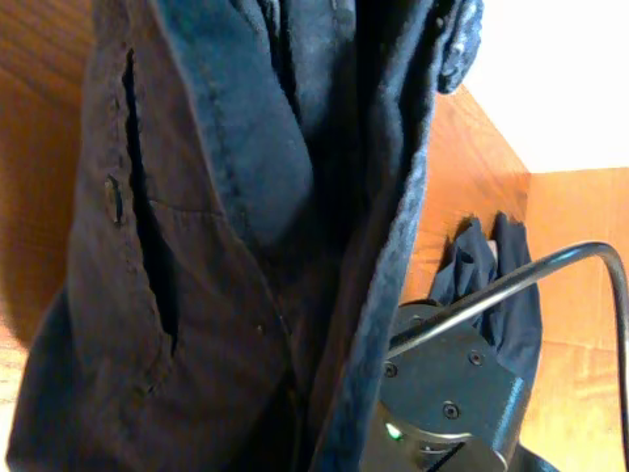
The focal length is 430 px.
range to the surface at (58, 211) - 28.7 centimetres
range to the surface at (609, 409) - 81.1 centimetres
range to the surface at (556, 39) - 60.5 centimetres
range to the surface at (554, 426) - 86.0 centimetres
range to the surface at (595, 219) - 92.1 centimetres
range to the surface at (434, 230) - 68.7 centimetres
